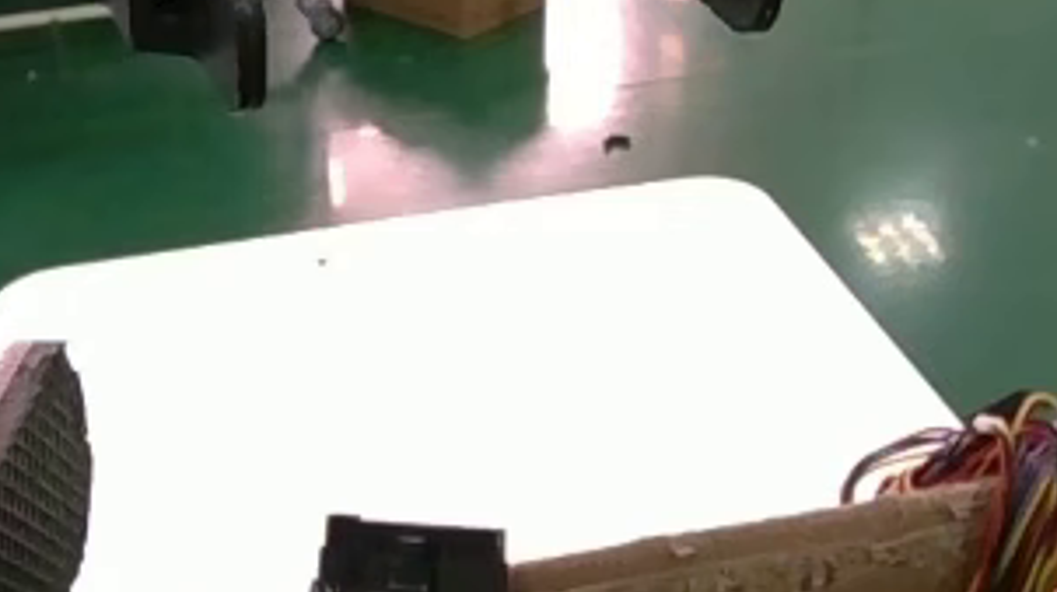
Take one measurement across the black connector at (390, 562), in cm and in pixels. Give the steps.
Real span ~ 5.2 cm
Endpoints: (320, 556), (504, 574)
Span in the image = sqrt((504 - 320)**2 + (574 - 556)**2) = 185 px
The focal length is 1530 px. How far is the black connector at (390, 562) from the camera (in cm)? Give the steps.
Distance from the camera = focal length * real span / span in the image = 1530 * 5.2 / 185 = 43.0 cm
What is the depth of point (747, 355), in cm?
100.8
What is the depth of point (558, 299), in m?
1.07
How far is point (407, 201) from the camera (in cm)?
257.6
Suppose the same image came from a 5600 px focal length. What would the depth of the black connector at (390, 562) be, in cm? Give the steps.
Distance from the camera = focal length * real span / span in the image = 5600 * 5.2 / 185 = 157.4 cm
